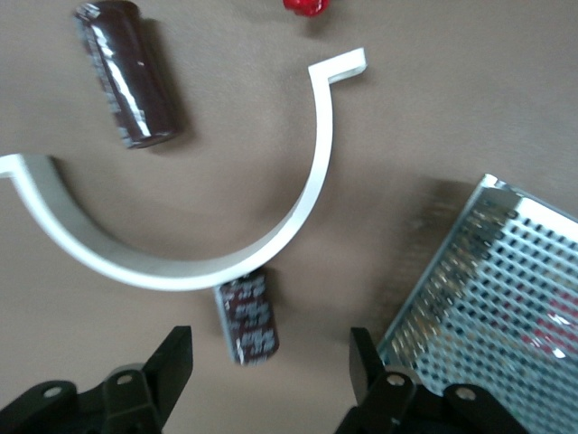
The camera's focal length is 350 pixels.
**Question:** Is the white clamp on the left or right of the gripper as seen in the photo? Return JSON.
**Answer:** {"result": "left"}

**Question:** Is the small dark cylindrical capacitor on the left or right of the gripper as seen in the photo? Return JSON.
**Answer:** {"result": "left"}

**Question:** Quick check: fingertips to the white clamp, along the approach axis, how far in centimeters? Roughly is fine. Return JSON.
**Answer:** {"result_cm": 4}

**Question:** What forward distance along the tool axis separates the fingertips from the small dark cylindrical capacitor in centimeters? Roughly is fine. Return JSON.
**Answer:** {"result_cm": 2}

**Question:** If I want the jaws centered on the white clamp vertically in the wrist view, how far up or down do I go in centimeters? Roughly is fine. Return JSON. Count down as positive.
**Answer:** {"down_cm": -3}

